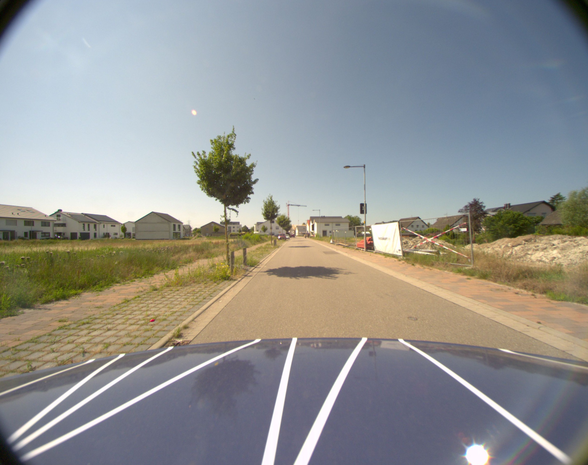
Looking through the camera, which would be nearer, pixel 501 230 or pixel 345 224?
pixel 501 230

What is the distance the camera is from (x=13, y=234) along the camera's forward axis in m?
49.1

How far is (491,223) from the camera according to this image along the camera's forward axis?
34.1 m

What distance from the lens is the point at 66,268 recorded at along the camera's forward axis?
5.89 meters

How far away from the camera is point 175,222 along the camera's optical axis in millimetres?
72389

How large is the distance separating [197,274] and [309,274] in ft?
13.6

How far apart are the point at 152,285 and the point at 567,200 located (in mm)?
43977

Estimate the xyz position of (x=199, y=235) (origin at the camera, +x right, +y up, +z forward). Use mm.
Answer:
(-33741, -348, 72427)

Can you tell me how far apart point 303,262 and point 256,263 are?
2.62m

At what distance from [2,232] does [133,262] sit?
7253 cm

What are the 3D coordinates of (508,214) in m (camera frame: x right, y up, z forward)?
(33.70, 3.22, 32.57)

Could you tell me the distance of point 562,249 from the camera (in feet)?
65.6

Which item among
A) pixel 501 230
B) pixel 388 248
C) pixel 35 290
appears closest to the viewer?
pixel 35 290

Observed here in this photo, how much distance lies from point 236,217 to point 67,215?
88.1 metres

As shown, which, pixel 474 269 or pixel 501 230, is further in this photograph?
pixel 501 230

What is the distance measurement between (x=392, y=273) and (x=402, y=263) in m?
2.87

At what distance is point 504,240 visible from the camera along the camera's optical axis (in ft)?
91.7

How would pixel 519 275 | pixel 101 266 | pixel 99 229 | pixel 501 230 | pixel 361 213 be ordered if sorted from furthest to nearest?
pixel 99 229, pixel 501 230, pixel 361 213, pixel 101 266, pixel 519 275

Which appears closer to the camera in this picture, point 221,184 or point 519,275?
point 519,275

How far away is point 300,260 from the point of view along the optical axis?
12.5 metres

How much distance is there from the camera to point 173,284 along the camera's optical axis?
6174 millimetres

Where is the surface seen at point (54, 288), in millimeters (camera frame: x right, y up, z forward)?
(-5819, -1298, 4991)

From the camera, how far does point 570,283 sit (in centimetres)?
484
